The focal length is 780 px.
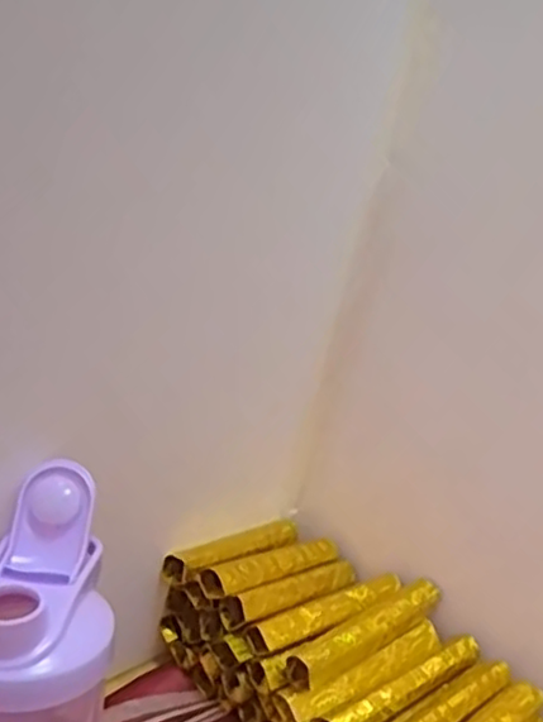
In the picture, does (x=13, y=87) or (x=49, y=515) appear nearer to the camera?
(x=13, y=87)

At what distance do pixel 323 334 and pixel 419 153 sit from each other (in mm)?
142

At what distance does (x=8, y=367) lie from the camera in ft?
1.445

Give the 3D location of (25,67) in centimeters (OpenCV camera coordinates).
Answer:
(-8.1, -9.6, 26.5)

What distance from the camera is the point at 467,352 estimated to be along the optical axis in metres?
0.619

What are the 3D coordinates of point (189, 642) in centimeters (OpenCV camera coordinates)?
(-5.9, 20.2, 54.0)

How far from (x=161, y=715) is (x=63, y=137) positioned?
0.379m

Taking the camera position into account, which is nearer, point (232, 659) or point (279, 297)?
point (232, 659)

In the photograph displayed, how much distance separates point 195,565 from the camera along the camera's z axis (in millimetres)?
531

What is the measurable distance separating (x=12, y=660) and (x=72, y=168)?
0.735ft

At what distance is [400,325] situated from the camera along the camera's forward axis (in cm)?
60.5

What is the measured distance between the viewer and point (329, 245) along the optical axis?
56.5 centimetres

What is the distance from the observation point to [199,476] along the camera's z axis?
2.017 feet

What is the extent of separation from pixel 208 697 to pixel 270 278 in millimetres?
299

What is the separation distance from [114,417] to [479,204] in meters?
0.308

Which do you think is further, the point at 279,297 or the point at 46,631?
the point at 279,297

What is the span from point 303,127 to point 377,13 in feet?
0.272

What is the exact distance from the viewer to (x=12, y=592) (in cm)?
35.2

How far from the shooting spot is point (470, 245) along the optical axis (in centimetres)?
59.7

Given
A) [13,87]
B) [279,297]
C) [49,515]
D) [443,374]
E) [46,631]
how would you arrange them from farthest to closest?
[443,374] > [279,297] > [49,515] > [46,631] > [13,87]

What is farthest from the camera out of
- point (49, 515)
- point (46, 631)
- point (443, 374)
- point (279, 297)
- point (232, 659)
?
point (443, 374)

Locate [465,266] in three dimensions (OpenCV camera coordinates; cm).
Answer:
(14.3, -6.9, 59.8)

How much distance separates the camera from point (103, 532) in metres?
0.595
